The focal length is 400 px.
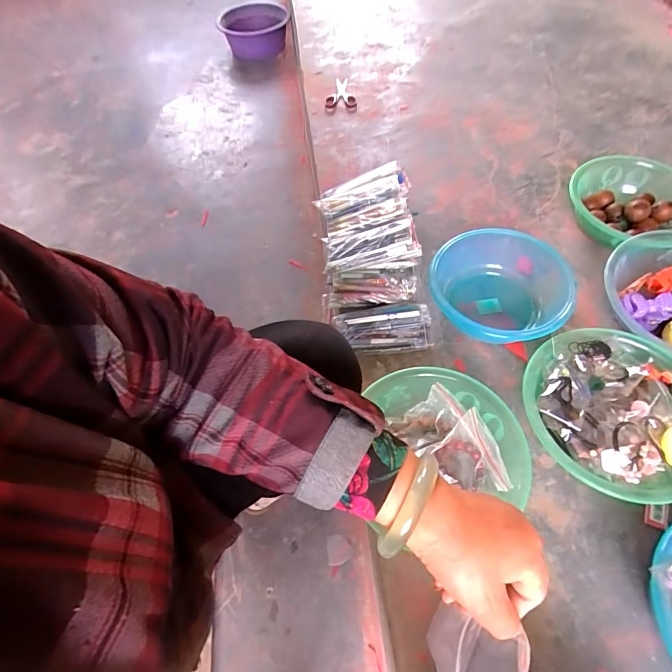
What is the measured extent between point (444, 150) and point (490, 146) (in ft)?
0.35

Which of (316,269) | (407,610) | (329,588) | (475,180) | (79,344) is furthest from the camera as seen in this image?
(316,269)

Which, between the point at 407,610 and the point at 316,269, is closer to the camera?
the point at 407,610

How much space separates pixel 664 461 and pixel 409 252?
1.460ft

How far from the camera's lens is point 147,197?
129.4 cm

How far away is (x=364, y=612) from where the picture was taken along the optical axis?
64.5 centimetres

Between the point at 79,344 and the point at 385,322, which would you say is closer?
the point at 79,344

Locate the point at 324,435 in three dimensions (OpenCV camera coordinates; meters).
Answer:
(-0.008, 0.069, 0.272)

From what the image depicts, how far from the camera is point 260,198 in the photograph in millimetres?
1137

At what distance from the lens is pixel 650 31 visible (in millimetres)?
1156

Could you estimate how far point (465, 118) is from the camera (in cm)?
100.6

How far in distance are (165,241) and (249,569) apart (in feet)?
3.03

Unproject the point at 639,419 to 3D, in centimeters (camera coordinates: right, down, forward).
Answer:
(38.9, 10.7, 50.8)

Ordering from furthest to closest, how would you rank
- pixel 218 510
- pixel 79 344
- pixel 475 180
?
pixel 475 180 > pixel 218 510 > pixel 79 344

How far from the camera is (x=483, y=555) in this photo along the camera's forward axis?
0.794 ft

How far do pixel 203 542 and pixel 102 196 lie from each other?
1.22 m

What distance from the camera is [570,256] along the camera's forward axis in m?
0.74

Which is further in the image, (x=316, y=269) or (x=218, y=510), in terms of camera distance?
(x=316, y=269)

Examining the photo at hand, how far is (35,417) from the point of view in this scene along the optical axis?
185 millimetres

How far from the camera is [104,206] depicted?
1.23m

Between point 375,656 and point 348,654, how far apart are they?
1.64 inches

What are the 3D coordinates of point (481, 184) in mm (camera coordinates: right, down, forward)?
(317, -328, 860)

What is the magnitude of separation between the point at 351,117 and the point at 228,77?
941mm
